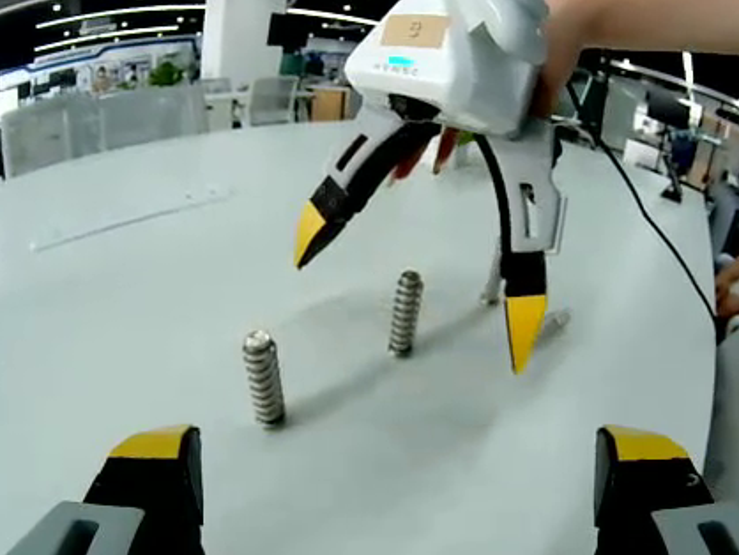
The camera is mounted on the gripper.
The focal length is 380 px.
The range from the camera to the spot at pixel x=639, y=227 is 54 centimeters.
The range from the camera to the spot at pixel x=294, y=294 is 30 centimeters.
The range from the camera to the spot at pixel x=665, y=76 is 399 centimeters.
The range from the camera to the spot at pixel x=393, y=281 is 32 centimeters.
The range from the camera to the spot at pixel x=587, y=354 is 25 centimeters.
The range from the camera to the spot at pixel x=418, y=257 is 37 centimeters.
